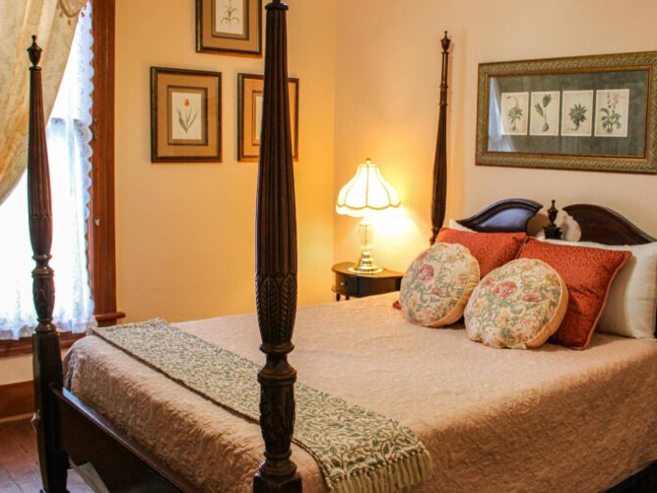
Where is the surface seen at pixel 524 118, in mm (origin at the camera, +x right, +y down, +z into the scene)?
(976, -635, 3894)

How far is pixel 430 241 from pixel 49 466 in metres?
2.26

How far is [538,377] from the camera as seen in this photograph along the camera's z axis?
8.94 ft

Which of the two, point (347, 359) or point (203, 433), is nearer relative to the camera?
point (203, 433)

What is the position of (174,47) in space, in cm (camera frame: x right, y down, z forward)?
(-86, -111, 442)

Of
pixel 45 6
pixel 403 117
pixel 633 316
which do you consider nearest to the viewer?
pixel 633 316

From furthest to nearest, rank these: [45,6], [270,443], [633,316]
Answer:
[45,6]
[633,316]
[270,443]

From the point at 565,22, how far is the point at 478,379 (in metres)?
1.93

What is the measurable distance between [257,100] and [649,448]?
293cm

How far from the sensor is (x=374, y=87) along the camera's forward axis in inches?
188

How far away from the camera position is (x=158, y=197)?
446 centimetres

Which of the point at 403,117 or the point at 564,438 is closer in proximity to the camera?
the point at 564,438

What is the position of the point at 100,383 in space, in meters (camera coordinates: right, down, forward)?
(-0.81, 0.49, 2.81)

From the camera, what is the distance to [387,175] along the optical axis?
4756mm

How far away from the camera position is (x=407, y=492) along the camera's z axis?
217 cm

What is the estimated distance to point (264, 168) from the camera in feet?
5.64

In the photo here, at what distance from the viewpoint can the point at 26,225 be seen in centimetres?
398

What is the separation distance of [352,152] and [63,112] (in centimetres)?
179

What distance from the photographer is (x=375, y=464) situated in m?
2.07

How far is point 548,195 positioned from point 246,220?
1.87 m

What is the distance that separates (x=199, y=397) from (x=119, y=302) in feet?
6.80

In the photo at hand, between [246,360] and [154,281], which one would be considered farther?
[154,281]

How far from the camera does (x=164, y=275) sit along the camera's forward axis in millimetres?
4521
